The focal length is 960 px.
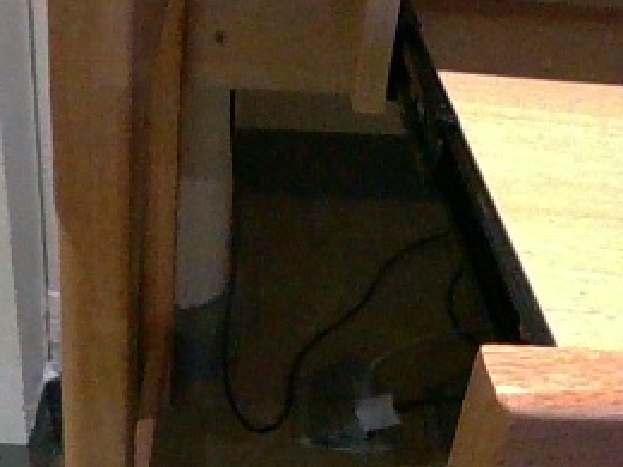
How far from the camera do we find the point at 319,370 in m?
1.27

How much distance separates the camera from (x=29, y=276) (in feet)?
2.75

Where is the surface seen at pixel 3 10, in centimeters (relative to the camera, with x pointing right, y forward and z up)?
(-22.7, 68.3, 16.5)

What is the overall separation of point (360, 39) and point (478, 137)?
8.5 cm

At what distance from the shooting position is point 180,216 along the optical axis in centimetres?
104.6

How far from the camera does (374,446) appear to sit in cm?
116.5

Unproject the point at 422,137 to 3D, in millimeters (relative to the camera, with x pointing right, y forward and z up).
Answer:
(41, 368, 36)

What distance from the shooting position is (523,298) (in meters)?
0.26

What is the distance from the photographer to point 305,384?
4.091ft

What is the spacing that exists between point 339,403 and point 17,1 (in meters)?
0.69

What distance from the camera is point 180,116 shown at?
93.6 centimetres

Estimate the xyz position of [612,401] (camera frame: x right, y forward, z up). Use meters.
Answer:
(0.060, 0.202, -0.034)

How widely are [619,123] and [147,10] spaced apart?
21.2cm

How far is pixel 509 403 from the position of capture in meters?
0.20

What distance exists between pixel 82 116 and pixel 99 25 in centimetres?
4.3

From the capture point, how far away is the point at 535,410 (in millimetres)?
200
